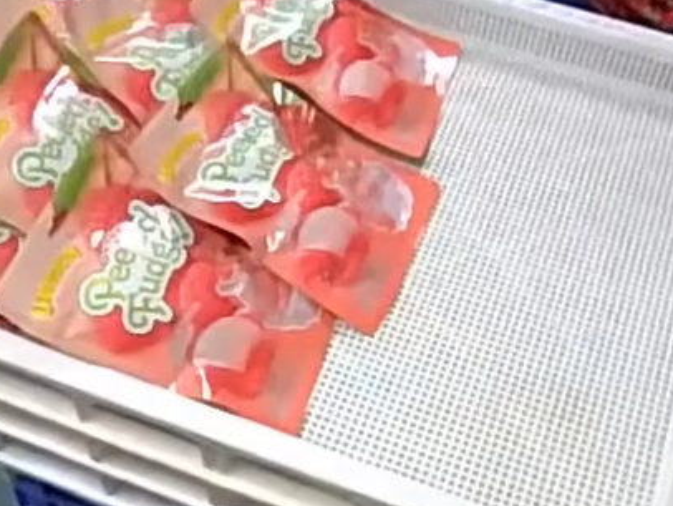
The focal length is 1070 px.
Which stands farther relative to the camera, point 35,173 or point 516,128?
point 516,128

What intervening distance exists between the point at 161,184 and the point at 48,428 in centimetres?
19.7

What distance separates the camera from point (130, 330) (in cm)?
70.6

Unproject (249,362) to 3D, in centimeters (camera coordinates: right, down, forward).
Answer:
(-6.0, 7.6, 73.6)

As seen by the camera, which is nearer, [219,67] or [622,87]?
[219,67]

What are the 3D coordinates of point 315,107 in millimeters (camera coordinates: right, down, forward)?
(-16, -113, 833)

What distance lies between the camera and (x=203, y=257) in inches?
29.00

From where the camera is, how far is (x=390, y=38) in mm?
909

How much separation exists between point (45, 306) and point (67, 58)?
0.190 meters

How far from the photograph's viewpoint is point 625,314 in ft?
2.612

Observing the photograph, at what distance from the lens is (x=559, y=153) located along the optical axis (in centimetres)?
89.8

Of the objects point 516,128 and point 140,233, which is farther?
point 516,128

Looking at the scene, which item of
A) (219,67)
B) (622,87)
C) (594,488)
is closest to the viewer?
(594,488)

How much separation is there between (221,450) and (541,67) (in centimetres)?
45.6

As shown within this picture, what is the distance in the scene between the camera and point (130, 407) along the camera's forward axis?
69.3 centimetres

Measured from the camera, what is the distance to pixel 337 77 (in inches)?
34.19

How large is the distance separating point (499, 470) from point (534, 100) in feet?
1.135

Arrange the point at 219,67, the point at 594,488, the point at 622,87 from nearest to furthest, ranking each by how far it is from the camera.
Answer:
the point at 594,488 < the point at 219,67 < the point at 622,87

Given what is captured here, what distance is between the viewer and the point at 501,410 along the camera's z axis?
2.481ft

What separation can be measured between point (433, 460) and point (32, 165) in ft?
1.115

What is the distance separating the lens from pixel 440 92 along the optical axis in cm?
92.2

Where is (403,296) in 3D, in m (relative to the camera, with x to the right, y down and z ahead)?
(0.050, 0.032, 0.794)

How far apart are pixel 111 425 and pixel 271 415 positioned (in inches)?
4.51
